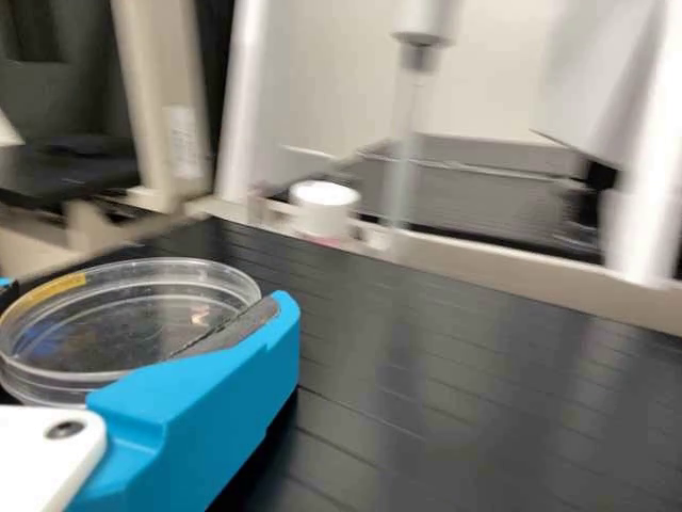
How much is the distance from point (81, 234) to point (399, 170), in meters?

0.307 metres

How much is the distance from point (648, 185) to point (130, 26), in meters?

0.350 metres

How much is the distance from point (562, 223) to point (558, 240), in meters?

0.056 metres

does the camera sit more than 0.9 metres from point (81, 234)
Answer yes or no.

No

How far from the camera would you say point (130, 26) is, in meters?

0.347 metres

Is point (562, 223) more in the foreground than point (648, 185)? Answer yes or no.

No

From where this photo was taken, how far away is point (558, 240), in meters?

0.352 metres

